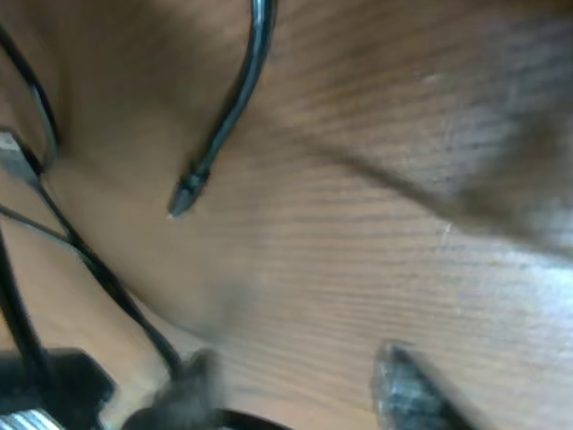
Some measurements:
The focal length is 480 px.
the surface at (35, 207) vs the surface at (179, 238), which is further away The surface at (35, 207) is more distant.
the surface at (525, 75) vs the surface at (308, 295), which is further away The surface at (308, 295) is more distant.
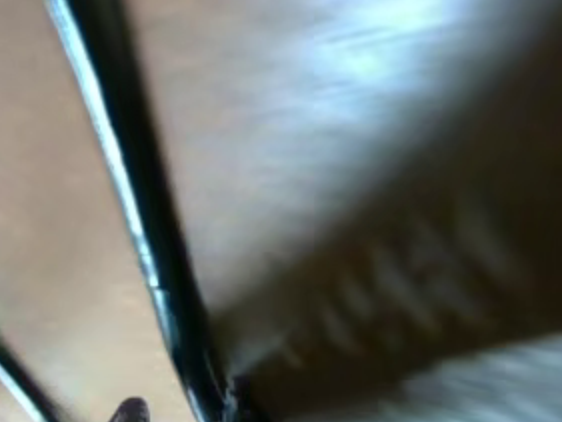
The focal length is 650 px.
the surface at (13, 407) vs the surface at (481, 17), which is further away The surface at (13, 407) is more distant.
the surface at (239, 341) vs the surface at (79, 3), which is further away The surface at (239, 341) is more distant.
